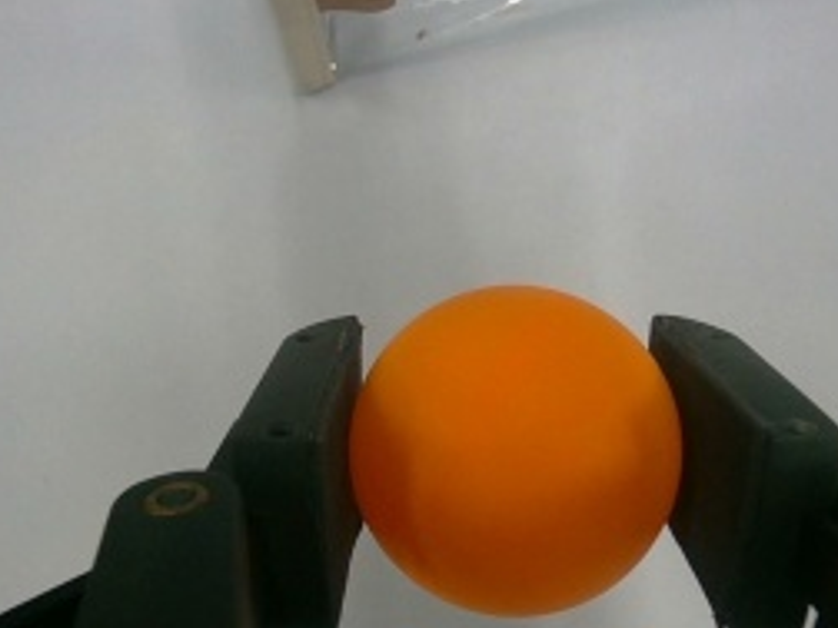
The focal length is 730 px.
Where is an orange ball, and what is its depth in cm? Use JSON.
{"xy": [517, 423], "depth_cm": 8.2}
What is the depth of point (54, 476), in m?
0.201
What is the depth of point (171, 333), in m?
0.196
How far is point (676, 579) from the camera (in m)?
0.176
